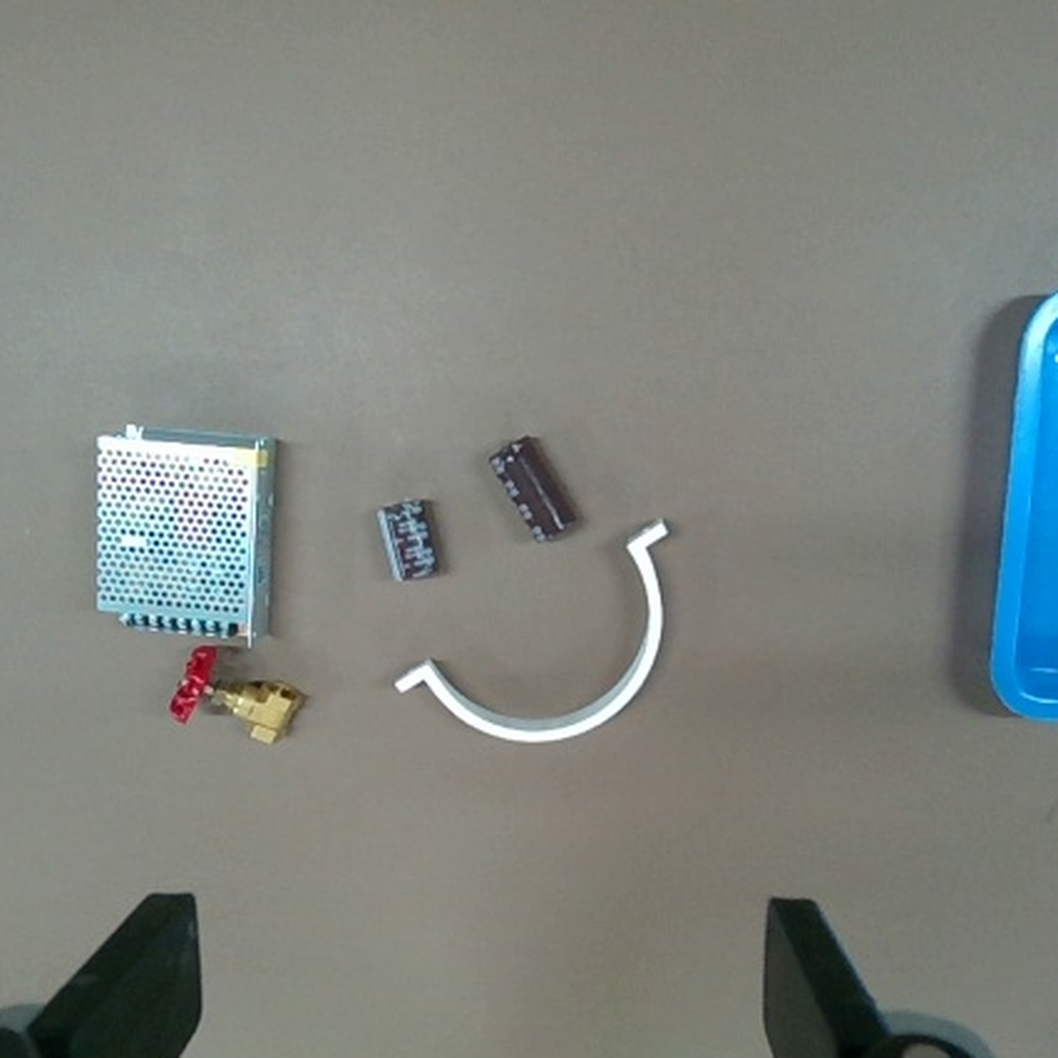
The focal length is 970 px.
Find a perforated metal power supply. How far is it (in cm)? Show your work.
Position in the image: (182, 495)
Opposite edges: (179, 634), (187, 433)
Span in pixels = sqrt((187 - 179)**2 + (634 - 433)**2) = 201 px
Real span ~ 12.6 cm
Depth = focal length * real span / span in pixels = 970 * 12.6 / 201 = 60.8 cm
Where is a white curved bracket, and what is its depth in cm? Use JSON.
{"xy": [587, 718], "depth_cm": 61.8}
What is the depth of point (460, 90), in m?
0.574
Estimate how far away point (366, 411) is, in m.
0.610
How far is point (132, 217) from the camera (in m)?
0.593
